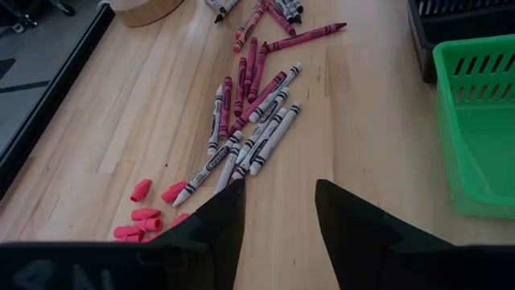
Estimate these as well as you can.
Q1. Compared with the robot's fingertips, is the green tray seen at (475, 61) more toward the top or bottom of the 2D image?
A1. The green tray seen at (475, 61) is closer to the top edge than the robot's fingertips.

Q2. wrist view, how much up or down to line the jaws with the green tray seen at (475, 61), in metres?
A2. In the wrist camera image, the vertical offset of the green tray from the gripper's pointing line is 0.050 meters up.

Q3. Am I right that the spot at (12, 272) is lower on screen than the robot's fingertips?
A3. Yes.

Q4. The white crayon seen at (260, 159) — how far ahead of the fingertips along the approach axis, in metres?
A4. Counting only the direction the gripper points, the white crayon seen at (260, 159) is ahead of the jaw tips by 0.114 meters.

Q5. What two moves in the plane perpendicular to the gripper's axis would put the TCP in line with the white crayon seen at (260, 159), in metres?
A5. Aligning the claw with the white crayon seen at (260, 159) in the gripper's own frame takes 0.010 meters to the left and 0.033 meters down.

